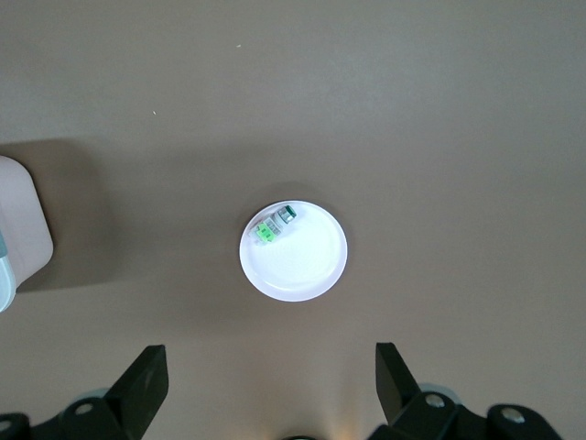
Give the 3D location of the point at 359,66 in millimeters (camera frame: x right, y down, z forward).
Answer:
(99, -238, 542)

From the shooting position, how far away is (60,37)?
0.526 meters

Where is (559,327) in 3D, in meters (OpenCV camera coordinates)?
(0.510, 0.205, 0.676)

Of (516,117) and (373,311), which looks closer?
(516,117)

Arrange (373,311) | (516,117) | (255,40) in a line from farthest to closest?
(373,311)
(516,117)
(255,40)

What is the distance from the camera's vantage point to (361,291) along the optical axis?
64.9cm

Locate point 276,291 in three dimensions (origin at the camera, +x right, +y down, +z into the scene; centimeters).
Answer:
(-3.4, 12.5, 63.7)

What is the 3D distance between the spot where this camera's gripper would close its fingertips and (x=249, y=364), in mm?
576

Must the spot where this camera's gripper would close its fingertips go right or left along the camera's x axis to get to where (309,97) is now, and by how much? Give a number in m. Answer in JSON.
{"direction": "right", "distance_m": 0.034}

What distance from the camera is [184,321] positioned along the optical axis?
66.3 cm

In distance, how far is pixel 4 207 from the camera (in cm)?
49.3

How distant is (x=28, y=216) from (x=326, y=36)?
0.537 meters

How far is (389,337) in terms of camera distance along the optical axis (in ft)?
2.223

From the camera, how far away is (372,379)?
0.705 m

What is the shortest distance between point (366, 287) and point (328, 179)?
21.2 centimetres

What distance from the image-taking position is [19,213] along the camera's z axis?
52.6 cm

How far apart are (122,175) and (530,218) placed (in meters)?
0.703

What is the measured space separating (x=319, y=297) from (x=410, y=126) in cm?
33.5

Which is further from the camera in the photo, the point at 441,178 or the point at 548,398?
the point at 548,398

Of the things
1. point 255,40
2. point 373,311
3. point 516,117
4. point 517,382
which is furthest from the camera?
point 517,382

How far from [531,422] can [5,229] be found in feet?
2.010

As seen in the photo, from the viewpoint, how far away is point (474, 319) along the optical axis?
66.9cm

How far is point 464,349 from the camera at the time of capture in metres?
0.688

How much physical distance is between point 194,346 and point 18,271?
12.41 inches

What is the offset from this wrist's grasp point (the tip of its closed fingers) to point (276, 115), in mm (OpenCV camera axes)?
(-19, -227, 398)

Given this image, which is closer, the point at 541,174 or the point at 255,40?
the point at 255,40

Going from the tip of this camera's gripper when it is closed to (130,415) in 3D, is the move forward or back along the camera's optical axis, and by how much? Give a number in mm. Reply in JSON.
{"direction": "back", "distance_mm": 47}
